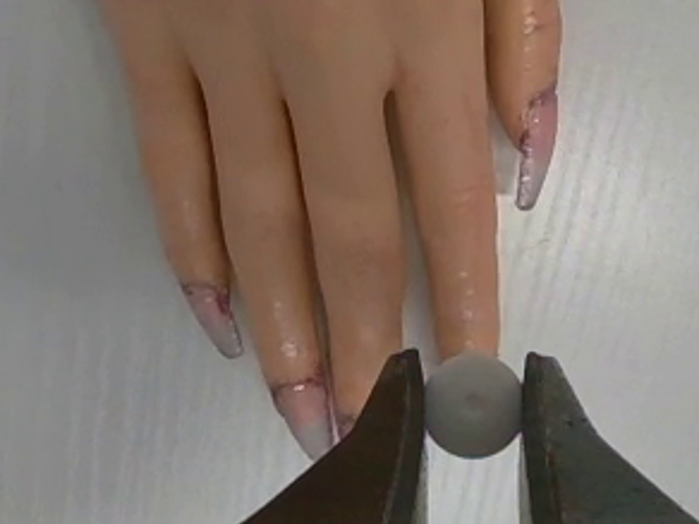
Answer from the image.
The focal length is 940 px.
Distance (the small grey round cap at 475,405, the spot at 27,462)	11.5 centimeters
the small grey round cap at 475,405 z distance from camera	13.2 centimeters
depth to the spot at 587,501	8.6 centimeters
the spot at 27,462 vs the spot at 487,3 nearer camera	The spot at 487,3
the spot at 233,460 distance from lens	21.2 centimeters
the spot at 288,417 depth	20.1 centimeters
